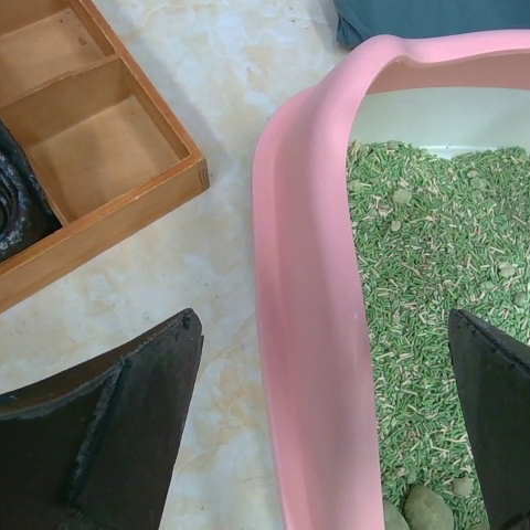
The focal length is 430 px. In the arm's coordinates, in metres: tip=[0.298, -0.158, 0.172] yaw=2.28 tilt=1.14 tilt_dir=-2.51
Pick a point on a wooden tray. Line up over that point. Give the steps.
Wooden tray: pixel (114, 159)
Where the gripper would land: (313, 330)
Error right in the image: about -0.125 m
Error up in the image: about 0.127 m
Image right, in the arm's axes = (cos(yaw), sin(yaw)) = (cos(2.28), sin(2.28)) = (-0.651, 0.759)
Image up, in the arm's axes = (-sin(yaw), cos(yaw)) = (-0.759, -0.651)
Move = error right * image right + error up * image up = -0.125 * (-0.651, 0.759) + 0.127 * (-0.759, -0.651) = (-0.015, -0.178) m
New position = tip + move = (0.298, -0.158) + (-0.015, -0.178) = (0.283, -0.336) m
Length of the move = sqrt((-0.015)^2 + (-0.178)^2) = 0.179 m
Lined up before moving (within 0.02 m)? 0.179 >= 0.02, so no
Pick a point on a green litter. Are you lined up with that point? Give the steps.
Green litter: pixel (467, 232)
Where the gripper would land: (313, 330)
Error right in the image: about 0.123 m
Error up in the image: about 0.082 m
Image right, in the arm's axes = (cos(yaw), sin(yaw)) = (cos(2.28), sin(2.28)) = (-0.651, 0.759)
Image up, in the arm's axes = (-sin(yaw), cos(yaw)) = (-0.759, -0.651)
Move = error right * image right + error up * image up = 0.123 * (-0.651, 0.759) + 0.082 * (-0.759, -0.651) = (-0.142, 0.040) m
New position = tip + move = (0.298, -0.158) + (-0.142, 0.040) = (0.156, -0.118) m
Length of the move = sqrt((-0.142)^2 + 0.040^2) = 0.148 m
Lined up (within 0.02 m)? 0.148 >= 0.02, so no
